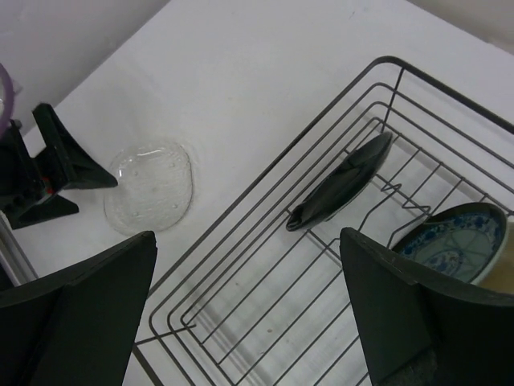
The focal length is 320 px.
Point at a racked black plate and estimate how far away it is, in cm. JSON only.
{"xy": [341, 183], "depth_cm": 30.6}
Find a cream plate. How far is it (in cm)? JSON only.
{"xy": [499, 277], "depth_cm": 23.6}
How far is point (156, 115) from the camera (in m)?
0.52
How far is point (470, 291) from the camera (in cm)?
7.4
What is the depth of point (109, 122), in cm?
53.0
